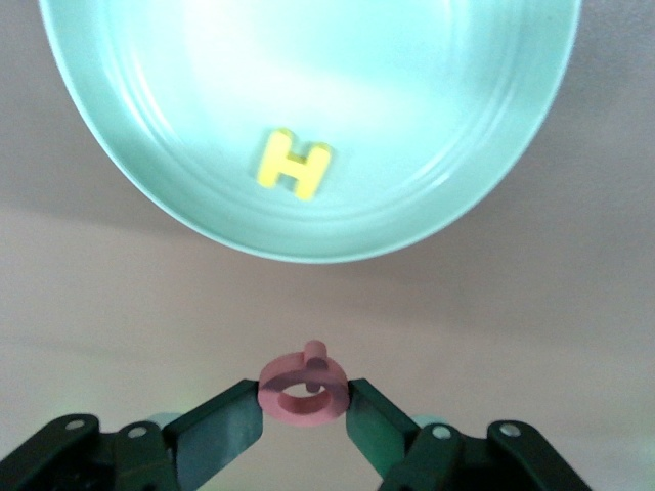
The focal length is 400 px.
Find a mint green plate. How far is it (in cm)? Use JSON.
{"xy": [426, 94], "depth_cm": 18.2}
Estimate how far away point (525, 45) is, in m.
0.16
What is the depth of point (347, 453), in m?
0.41
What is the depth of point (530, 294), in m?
0.27
